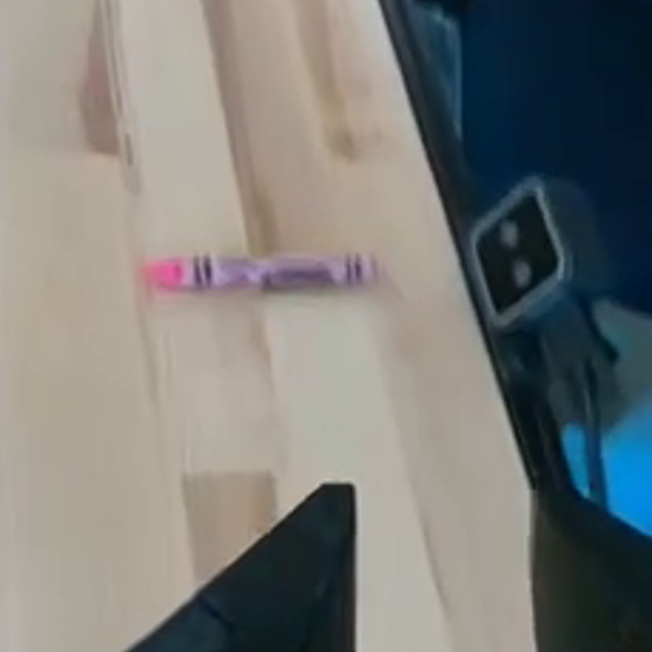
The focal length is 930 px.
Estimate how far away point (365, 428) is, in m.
0.330
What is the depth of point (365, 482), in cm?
31.8
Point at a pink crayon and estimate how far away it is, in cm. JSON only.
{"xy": [269, 274], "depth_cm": 34.2}
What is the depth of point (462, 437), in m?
0.347
